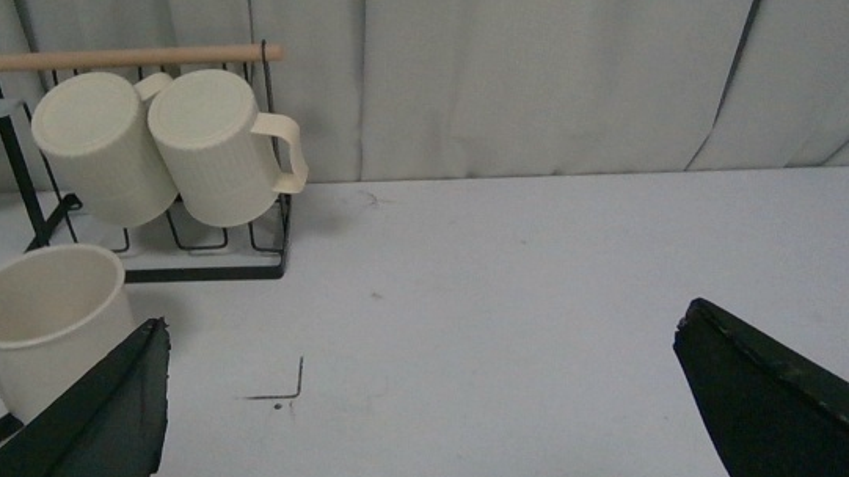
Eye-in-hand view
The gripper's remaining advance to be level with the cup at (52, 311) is 24.4 cm.
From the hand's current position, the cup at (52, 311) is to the left.
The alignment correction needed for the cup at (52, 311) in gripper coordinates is 20.9 cm left and 21.8 cm down.
